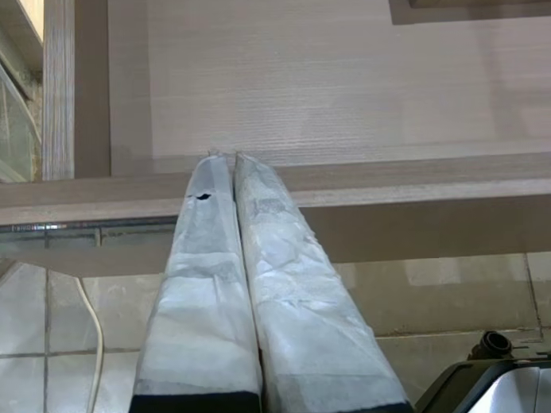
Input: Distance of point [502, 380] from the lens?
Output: 15.6in
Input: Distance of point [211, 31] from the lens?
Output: 15.6in
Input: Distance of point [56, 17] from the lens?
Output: 10.3in
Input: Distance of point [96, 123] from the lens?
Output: 12.3in
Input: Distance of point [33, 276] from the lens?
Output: 21.7in
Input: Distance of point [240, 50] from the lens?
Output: 15.6in
